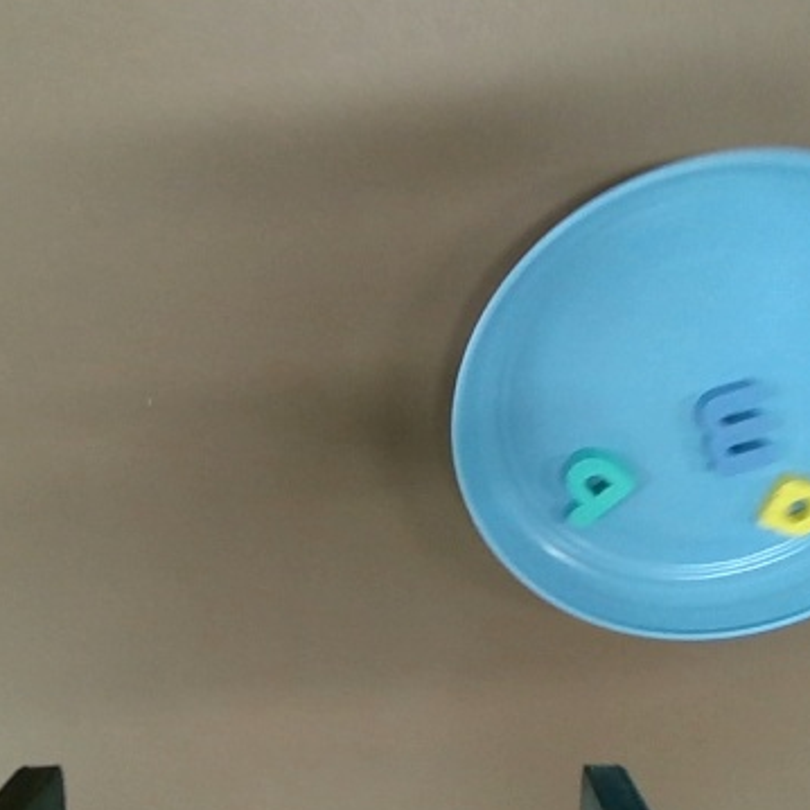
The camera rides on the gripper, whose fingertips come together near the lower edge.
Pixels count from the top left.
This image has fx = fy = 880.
> How should the TCP move, along its own three axes, to reach the blue plate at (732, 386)?
right by 14.4 cm, up by 7.3 cm and forward by 17.5 cm
